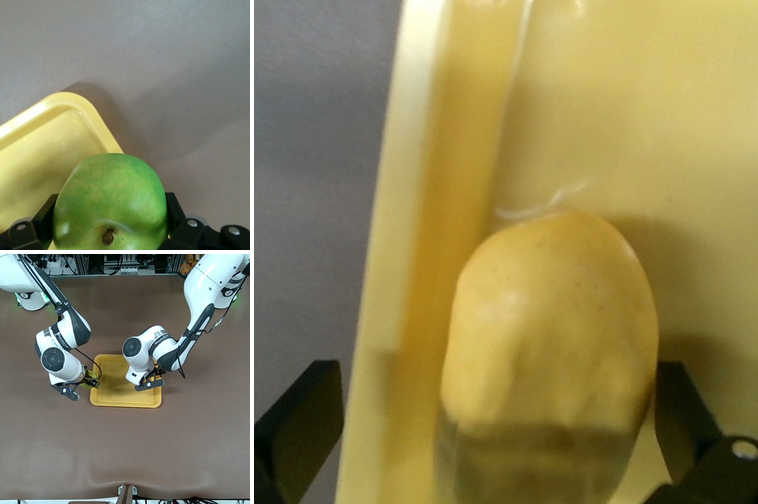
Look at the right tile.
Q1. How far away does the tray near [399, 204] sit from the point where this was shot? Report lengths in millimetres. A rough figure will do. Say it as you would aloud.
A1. one hundred sixty-one millimetres

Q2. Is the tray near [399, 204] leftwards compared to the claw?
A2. yes

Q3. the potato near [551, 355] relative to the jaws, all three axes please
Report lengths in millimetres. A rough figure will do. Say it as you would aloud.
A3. right by fifteen millimetres, up by twenty-six millimetres, back by thirty-two millimetres

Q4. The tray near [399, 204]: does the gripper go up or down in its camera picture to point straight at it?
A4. up

